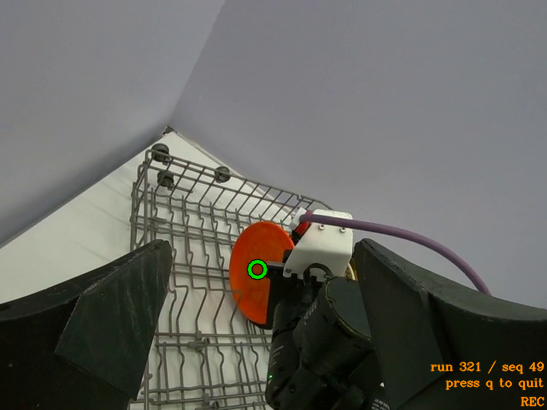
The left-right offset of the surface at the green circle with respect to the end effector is 0.9 inches to the left.
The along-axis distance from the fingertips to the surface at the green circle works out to 6.9 inches.
